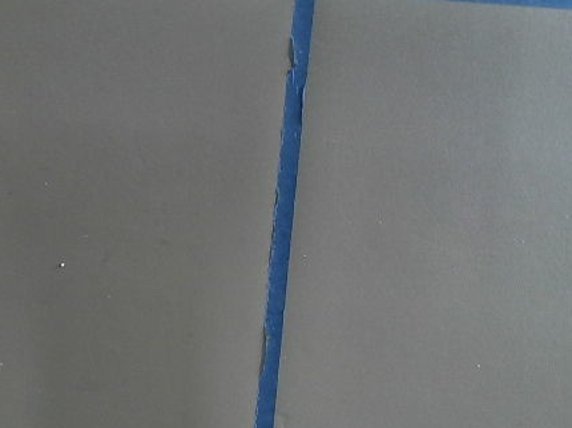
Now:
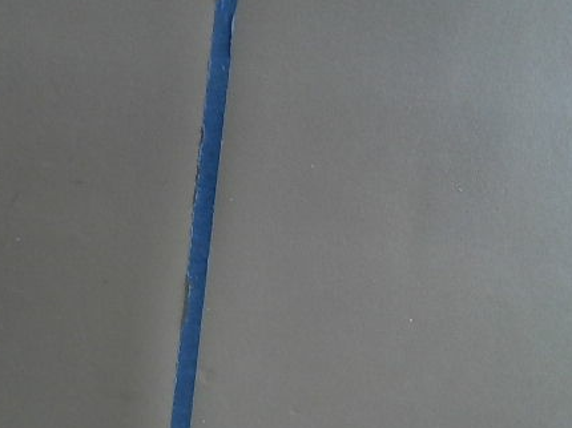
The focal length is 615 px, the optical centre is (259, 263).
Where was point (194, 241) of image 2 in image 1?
[271, 294]
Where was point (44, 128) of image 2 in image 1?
[132, 195]
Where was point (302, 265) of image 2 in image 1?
[373, 315]
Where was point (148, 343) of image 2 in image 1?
[228, 391]
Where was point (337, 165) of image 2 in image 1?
[404, 221]
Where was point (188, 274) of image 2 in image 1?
[265, 325]
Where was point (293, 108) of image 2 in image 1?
[361, 169]
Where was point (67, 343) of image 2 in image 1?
[153, 392]
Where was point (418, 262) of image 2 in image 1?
[484, 310]
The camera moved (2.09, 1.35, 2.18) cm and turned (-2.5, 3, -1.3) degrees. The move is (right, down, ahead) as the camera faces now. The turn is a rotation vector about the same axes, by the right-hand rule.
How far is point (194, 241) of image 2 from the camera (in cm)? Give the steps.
Match in image 1: (271, 294)
Lens distortion: small
Without the rotation = (271, 294) rotated by (2.5, -3, 1.3) degrees = (238, 267)
Shift in x = 238 - 194 = 44 px
Pixels from centre = 238 - 259 = -21 px
Depth = (focal length * move right - pixels from centre * move ahead) / shift = (615 * 2.09 - (-21) * 2.18) / 44 = (1285.35 - (-45.78)) / 44 = 1331.13 / 44 = 30.3 cm
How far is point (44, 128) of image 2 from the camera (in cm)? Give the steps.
Match in image 1: (132, 195)
Lens distortion: small
Without the rotation = (132, 195) rotated by (2.5, -3, 1.3) degrees = (99, 163)
Shift in x = 99 - 44 = 55 px
Pixels from centre = 99 - 259 = -160 px
Depth = (focal length * move right - pixels from centre * move ahead) / shift = (615 * 2.09 - (-160) * 2.18) / 55 = (1285.35 - (-348.8)) / 55 = 1634.15 / 55 = 29.7 cm
